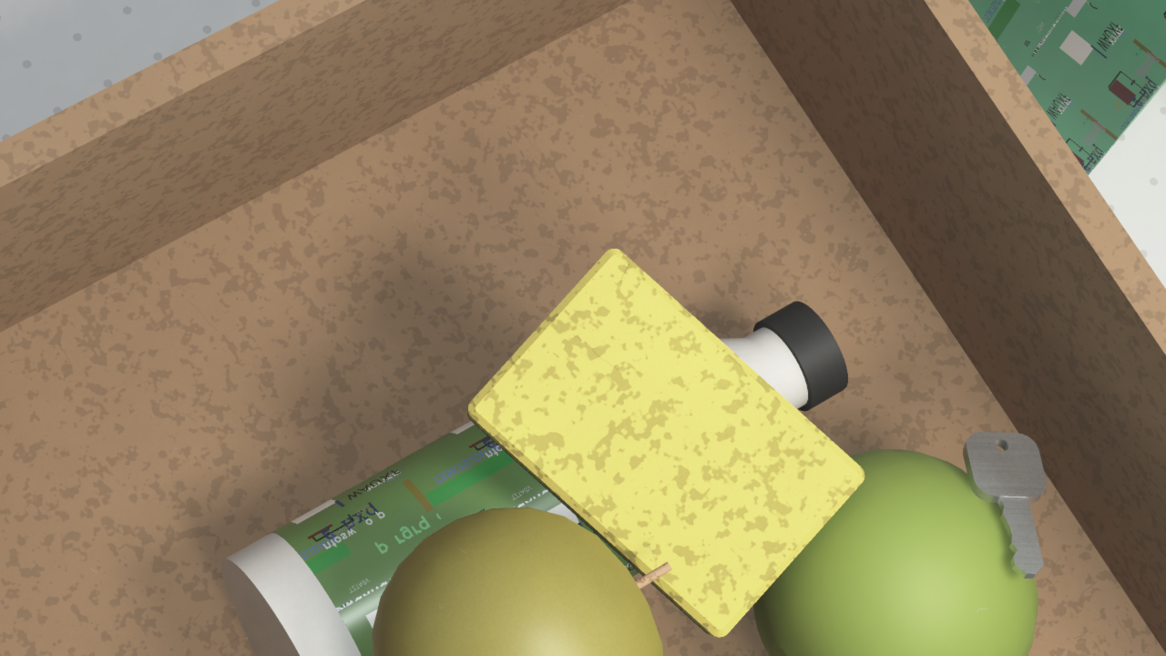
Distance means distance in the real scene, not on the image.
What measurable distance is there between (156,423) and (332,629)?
0.109 metres

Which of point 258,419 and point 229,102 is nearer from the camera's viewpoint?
point 229,102

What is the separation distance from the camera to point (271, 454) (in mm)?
992

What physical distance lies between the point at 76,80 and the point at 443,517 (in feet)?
0.643

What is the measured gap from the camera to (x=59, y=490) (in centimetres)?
97.9

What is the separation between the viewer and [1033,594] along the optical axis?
37.28 inches

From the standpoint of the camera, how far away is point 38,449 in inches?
38.65

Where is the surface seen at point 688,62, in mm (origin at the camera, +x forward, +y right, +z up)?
(1053, 33, 83)

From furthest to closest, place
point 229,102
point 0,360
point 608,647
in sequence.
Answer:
point 0,360 > point 229,102 > point 608,647

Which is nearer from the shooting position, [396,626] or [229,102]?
[396,626]

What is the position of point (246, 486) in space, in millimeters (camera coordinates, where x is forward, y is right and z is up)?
(988, -99, -47)

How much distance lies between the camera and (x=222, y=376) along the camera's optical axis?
3.272ft

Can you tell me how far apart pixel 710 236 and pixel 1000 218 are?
4.18 inches

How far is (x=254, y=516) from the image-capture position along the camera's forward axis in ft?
3.232

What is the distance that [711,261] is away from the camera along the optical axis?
3.387ft

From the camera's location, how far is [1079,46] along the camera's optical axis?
1.004 m

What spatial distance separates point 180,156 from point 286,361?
0.086m

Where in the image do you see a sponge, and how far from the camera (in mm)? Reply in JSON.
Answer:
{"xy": [665, 443], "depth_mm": 911}
